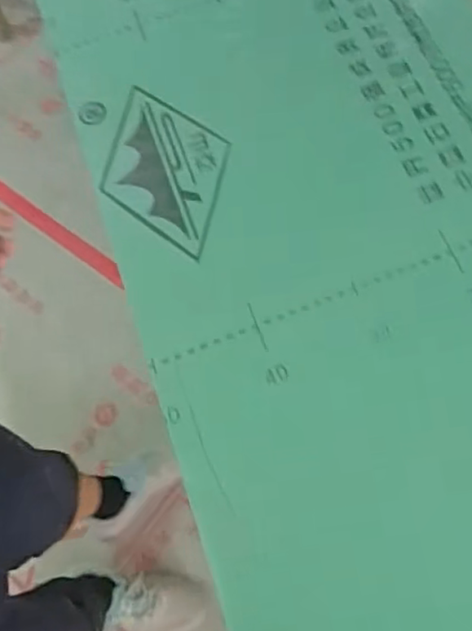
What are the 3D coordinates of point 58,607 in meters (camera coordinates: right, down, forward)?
(-0.220, 0.368, 0.774)

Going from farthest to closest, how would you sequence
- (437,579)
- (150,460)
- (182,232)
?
(150,460) > (182,232) > (437,579)

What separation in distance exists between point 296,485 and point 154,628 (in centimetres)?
77.0

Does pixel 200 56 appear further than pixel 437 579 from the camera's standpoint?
Yes

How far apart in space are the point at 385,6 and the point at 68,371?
1.03 meters

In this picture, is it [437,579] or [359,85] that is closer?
[437,579]

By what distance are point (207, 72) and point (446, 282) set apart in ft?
1.18

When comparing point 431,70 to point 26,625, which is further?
point 26,625

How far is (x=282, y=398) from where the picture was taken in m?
0.56

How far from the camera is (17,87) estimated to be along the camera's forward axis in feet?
5.26

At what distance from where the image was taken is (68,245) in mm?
1477

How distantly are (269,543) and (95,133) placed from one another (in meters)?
0.46

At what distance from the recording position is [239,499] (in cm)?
54.5

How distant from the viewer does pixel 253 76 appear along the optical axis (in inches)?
25.37

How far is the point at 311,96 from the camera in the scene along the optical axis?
2.046ft

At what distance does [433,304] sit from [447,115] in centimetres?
21.3

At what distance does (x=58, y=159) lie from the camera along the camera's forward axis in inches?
61.39

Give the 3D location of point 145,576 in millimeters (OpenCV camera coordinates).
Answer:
(-170, 506, 1176)

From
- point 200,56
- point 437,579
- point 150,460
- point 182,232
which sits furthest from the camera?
point 150,460

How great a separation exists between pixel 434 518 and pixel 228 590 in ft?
0.65

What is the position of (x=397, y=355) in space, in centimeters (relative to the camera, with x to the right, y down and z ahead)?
(15.6, 3.7, 54.5)

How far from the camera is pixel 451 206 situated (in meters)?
0.56

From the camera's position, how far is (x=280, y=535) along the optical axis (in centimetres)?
54.0
